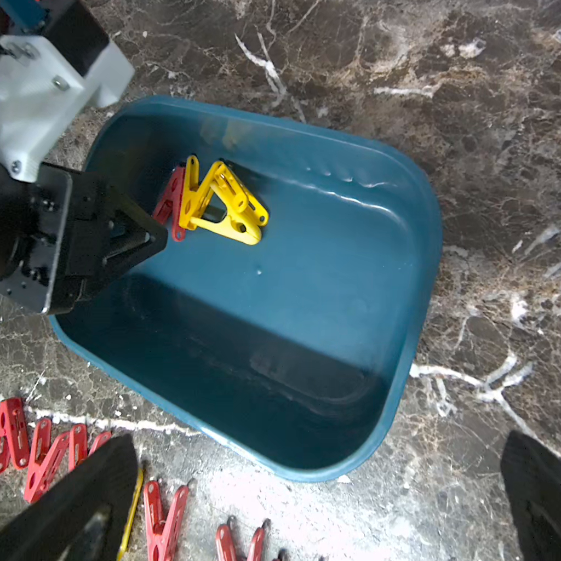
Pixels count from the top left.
[request] Current distance from fingertips to the clothespins @ (193, 213) in inches?
[reply] 8.8 inches
